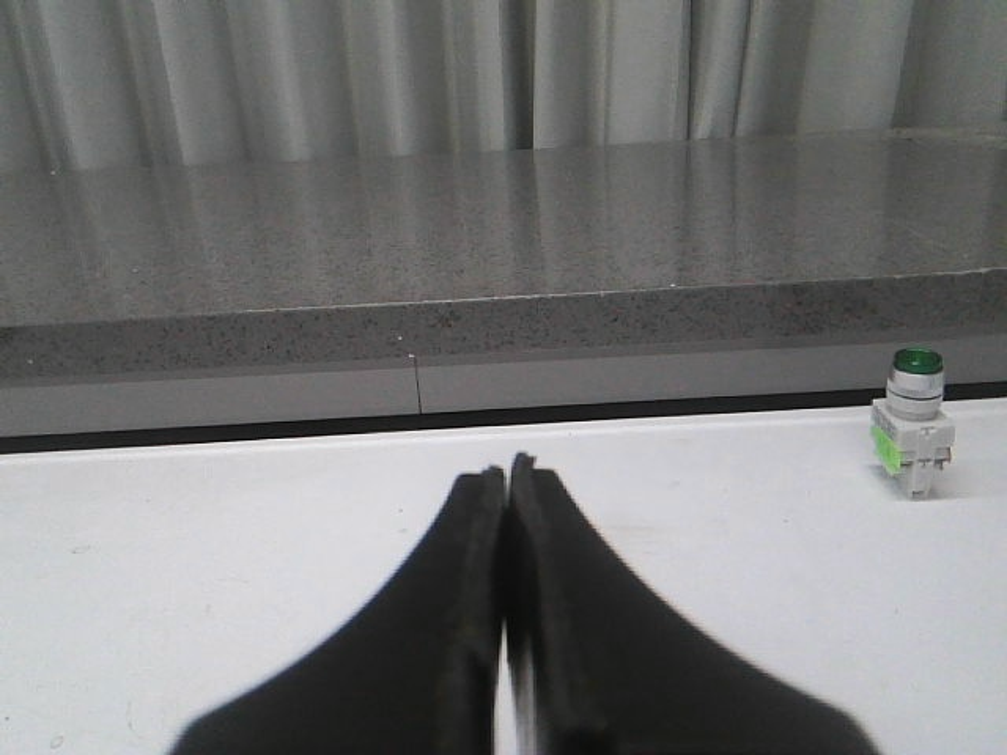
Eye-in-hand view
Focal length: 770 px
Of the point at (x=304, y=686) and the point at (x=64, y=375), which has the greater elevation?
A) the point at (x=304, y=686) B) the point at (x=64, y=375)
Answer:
A)
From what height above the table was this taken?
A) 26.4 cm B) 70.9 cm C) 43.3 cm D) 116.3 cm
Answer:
A)
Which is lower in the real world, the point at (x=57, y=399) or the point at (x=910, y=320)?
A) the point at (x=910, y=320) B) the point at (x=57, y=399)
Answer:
B)
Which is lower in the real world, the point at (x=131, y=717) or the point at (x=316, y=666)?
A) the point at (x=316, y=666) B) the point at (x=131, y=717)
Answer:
B)
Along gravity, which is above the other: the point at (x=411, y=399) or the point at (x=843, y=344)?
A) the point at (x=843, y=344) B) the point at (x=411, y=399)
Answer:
A)
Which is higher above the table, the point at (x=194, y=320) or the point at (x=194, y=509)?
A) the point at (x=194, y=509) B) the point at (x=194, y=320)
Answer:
B)
